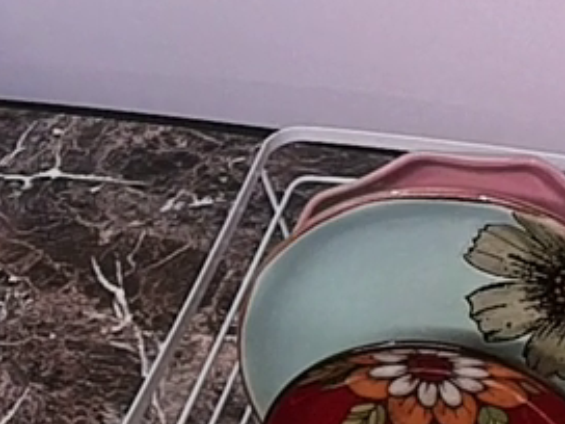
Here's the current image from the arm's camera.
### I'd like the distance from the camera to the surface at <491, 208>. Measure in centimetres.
I'd say 25.3 cm.

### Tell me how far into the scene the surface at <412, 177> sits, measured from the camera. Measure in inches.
11.3 in or so.

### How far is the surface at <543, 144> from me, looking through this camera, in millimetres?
Roughly 553 mm.

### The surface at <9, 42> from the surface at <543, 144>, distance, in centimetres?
Close to 54.7 cm.

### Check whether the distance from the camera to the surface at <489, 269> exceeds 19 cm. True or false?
True

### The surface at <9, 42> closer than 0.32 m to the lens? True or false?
False

